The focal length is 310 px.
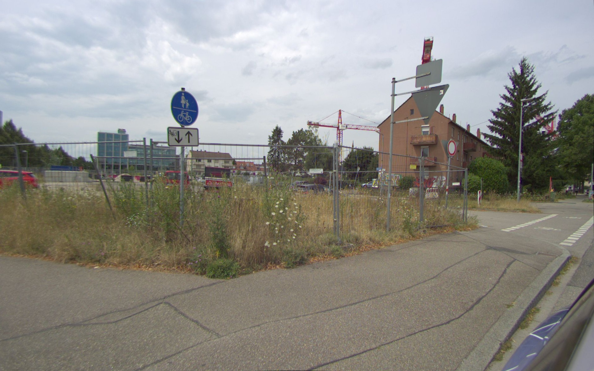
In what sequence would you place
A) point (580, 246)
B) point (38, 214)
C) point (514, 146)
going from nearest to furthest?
1. point (38, 214)
2. point (580, 246)
3. point (514, 146)

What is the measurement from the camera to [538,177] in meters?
40.2

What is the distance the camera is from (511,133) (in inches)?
1607

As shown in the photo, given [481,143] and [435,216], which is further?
[481,143]

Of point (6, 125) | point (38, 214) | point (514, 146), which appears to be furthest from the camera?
point (6, 125)

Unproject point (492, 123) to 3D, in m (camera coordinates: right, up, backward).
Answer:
(28.18, 7.99, -43.36)

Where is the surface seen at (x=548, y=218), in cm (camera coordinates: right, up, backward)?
(1251, -172, -1504)

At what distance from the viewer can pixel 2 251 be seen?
5218mm

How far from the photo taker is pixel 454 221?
987cm

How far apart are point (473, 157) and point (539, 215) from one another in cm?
3845

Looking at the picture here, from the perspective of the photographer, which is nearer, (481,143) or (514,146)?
(514,146)

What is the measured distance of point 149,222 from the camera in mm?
5572

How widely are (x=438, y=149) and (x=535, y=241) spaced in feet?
114

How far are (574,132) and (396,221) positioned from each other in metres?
68.3

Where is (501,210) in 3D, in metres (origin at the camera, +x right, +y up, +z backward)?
(12.86, -1.71, -18.96)

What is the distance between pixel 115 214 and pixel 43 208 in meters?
1.51

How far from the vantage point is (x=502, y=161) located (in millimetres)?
39733

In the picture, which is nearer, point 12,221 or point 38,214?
point 12,221

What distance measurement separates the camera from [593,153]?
47.6 meters

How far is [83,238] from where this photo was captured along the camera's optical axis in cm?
532

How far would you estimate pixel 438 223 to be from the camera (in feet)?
28.7

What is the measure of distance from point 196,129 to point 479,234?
7806mm

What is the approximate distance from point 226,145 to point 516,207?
2059 cm
